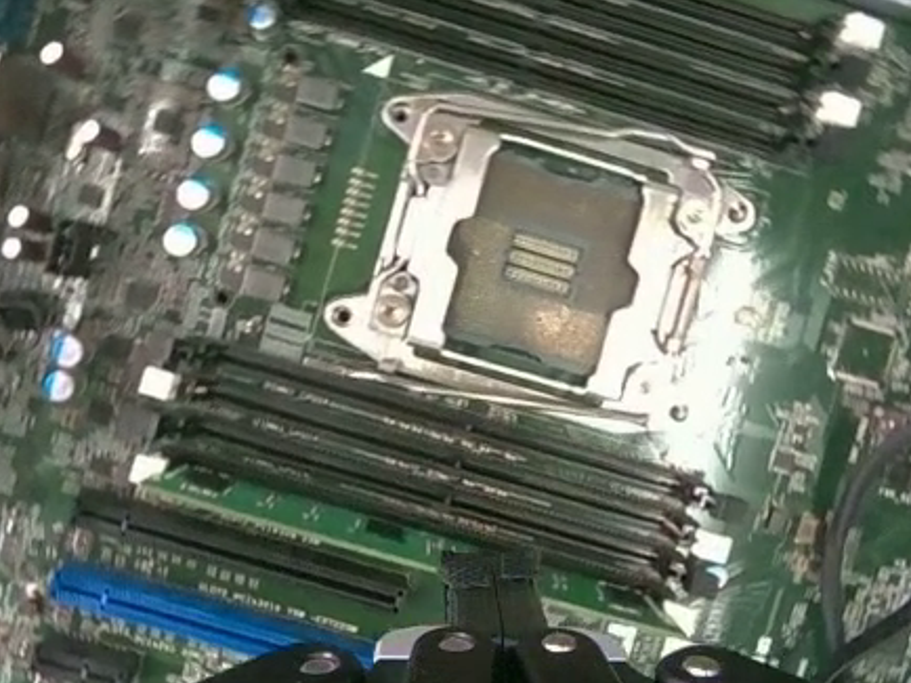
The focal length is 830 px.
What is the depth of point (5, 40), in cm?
21.3
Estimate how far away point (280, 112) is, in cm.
21.7
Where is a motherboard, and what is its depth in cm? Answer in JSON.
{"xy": [437, 215], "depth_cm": 21.2}
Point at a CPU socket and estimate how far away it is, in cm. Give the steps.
Pixel: (548, 242)
Edge pixels: (513, 399), (569, 123)
Apparent size = √((569 − 513)² + (399 − 123)²) = 282 px
True size ≈ 7.4 cm
Depth = focal length × true size ÷ apparent size = 830 × 7.4 ÷ 282 = 21.8 cm
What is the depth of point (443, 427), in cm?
21.8
